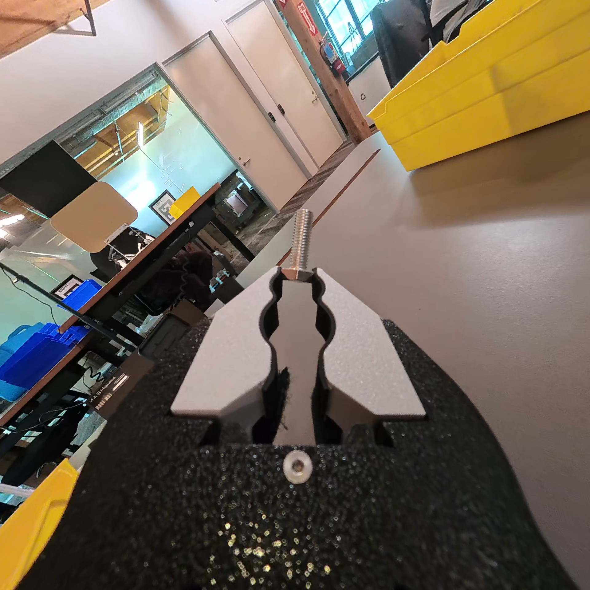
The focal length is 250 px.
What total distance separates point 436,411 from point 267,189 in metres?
4.475

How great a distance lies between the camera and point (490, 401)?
0.130 metres

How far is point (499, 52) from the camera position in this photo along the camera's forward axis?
8.83 inches

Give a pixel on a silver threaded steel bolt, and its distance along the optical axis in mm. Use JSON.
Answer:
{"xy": [300, 237], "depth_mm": 127}

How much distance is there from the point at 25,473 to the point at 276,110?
5031 millimetres

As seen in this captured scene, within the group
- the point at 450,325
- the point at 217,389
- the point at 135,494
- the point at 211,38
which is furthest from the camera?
the point at 211,38

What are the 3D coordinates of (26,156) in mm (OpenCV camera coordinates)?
(-2925, -1510, 2694)

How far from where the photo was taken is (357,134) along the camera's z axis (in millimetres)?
3301

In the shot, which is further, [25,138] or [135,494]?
[25,138]

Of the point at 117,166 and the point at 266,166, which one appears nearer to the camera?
the point at 117,166

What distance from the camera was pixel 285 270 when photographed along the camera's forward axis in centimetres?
12.6

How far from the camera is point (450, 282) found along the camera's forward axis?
0.197 m

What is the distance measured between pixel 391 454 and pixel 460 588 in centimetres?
1.9

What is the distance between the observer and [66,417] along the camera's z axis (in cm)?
181.2

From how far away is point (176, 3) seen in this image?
3.208 m

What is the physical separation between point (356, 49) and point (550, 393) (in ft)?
20.039

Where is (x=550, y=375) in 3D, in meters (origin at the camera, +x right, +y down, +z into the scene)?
(0.126, 0.039, 0.122)

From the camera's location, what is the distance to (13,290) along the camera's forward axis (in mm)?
2787
